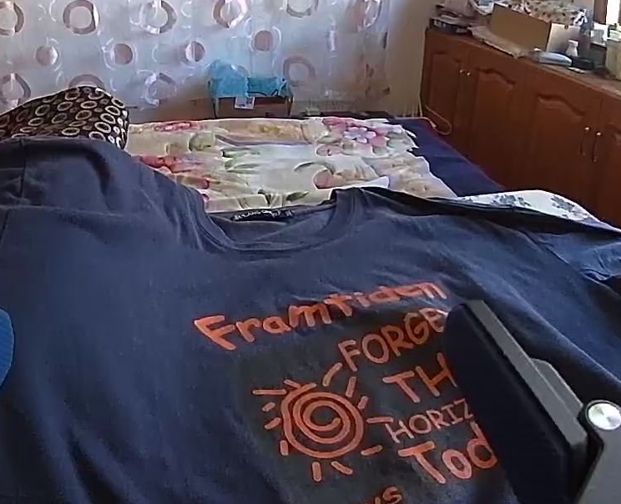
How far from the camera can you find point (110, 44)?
185.6 cm

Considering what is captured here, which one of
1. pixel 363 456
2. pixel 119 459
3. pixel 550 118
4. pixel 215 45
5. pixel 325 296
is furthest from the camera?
pixel 215 45

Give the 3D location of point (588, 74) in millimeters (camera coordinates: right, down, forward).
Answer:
(1016, -573, 1584)

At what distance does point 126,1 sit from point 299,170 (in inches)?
47.46

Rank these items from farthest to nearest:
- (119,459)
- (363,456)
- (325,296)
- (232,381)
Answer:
(325,296) → (232,381) → (363,456) → (119,459)

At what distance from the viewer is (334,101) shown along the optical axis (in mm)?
2288

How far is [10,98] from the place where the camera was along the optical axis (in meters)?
1.818

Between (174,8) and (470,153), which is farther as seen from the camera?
(470,153)

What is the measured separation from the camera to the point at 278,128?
1.449 meters

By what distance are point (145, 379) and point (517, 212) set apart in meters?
0.396

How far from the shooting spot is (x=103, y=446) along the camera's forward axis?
23.6cm

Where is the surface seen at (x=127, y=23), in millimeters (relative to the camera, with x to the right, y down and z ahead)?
(-721, -906, 1835)

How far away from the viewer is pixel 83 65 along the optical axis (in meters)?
1.858

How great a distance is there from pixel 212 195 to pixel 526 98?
1.330 meters

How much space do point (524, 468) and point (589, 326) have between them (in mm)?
355

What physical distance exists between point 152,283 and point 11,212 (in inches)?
4.28

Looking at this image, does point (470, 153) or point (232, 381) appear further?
point (470, 153)

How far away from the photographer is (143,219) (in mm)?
371

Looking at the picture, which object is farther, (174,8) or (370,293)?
(174,8)

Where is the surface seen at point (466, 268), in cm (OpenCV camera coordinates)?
(13.4, 1.7, 43.4)

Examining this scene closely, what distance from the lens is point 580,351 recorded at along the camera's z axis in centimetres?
33.8

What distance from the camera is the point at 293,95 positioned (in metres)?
2.129

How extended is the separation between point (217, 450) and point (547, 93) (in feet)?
5.861
